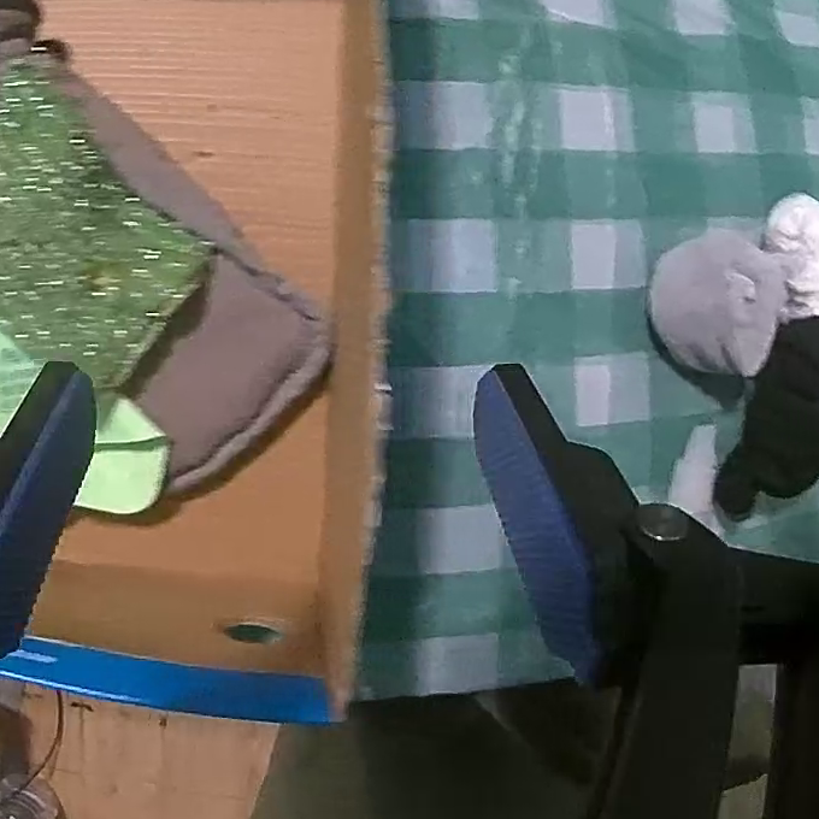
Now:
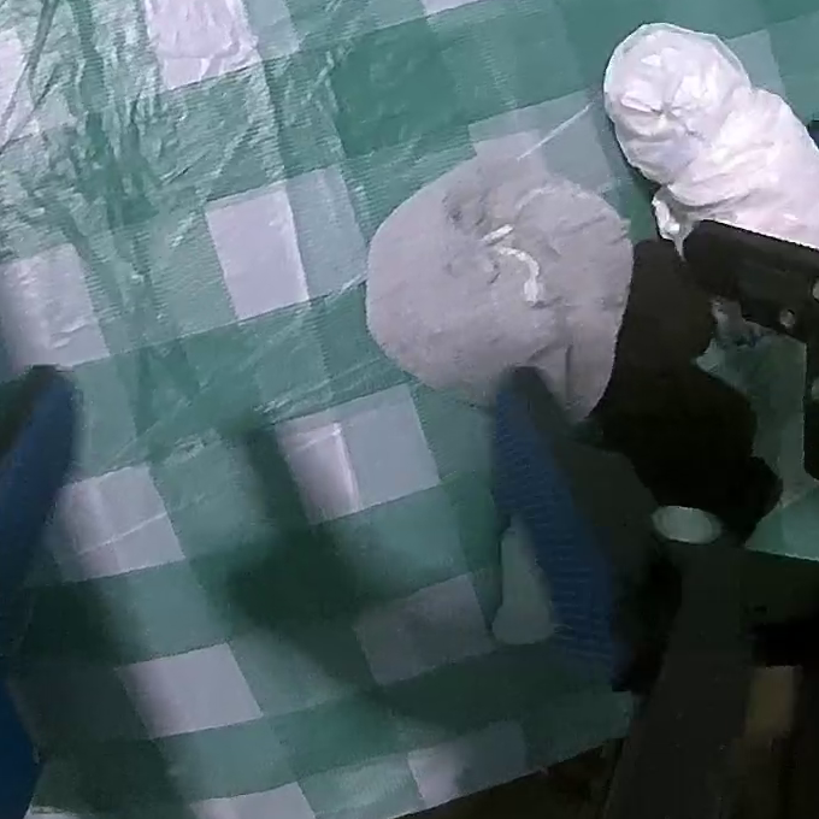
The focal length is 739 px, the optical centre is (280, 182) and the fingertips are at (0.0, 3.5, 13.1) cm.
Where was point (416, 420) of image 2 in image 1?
[647, 376]
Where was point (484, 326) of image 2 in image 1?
[719, 312]
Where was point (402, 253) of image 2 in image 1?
[678, 267]
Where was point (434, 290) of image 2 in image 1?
[694, 287]
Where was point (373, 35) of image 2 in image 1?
[671, 154]
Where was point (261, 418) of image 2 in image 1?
[570, 352]
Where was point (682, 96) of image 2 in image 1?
[809, 232]
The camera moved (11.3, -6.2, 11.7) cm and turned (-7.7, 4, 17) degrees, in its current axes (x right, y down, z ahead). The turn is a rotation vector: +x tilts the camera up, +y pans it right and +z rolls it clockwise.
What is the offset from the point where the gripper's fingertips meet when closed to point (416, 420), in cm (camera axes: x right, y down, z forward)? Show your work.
Match in image 1: (647, 376)
Lens distortion: large, but it mostly cancels out here
Corrected for the turn = (647, 376) rotated by (7.7, -4, -17) degrees = (604, 168)
Parallax in y = 168 - 420 = -252 px
Pixels from centre = 168 - 182 = -14 px
Depth = (focal length * move down - pixels from centre * move ahead) / parallax = (739 * (-6.2) - (-14) * 11.7) / (-252) = (-4581.8 - (-163.8)) / (-252) = -4418 / (-252) = 17.5 cm
Right of the camera: about 3.4 cm
Down from the camera: about 5.9 cm
From the fingertips = (right, down, depth) - fingertips = (3.4, 5.9, 17.5) - (0.0, 3.5, 13.1) = (3.4, 2.4, 4.4) cm
Between the fingers? no
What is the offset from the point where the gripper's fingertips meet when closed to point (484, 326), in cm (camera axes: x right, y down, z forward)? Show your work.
Match in image 1: (719, 312)
Lens distortion: large, but it mostly cancels out here
Corrected for the turn = (719, 312) rotated by (7.7, -4, -17) degrees = (655, 89)
Parallax in y = 89 - 326 = -237 px
Pixels from centre = 89 - 182 = -93 px
Depth = (focal length * move down - pixels from centre * move ahead) / parallax = (739 * (-6.2) - (-93) * 11.7) / (-237) = (-4581.8 - (-1088.1)) / (-237) = -3493.7 / (-237) = 14.7 cm
Right of the camera: about 4.2 cm
Down from the camera: about 3.0 cm
From the fingertips = (right, down, depth) - fingertips = (4.2, 3.0, 14.7) - (0.0, 3.5, 13.1) = (4.2, -0.5, 1.6) cm
Between the fingers? no
